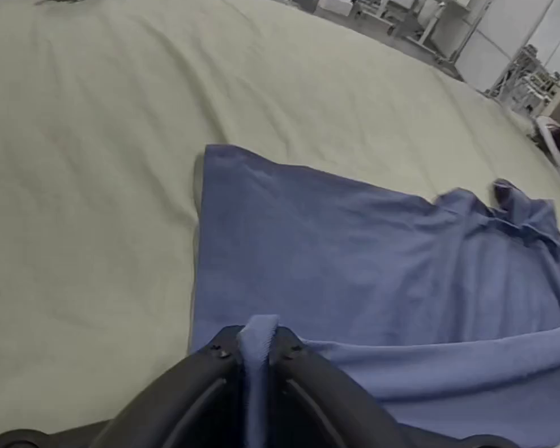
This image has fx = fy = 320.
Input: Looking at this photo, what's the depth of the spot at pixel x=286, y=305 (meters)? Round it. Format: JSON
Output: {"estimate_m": 0.22}
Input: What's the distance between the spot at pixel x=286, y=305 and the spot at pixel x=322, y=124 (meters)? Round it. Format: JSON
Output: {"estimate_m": 0.25}
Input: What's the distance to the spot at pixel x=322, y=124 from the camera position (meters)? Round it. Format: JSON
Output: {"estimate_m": 0.39}
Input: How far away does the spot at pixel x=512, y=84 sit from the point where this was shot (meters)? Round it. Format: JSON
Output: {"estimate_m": 3.26}
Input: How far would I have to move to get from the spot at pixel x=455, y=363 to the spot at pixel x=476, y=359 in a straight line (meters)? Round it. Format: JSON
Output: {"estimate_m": 0.02}
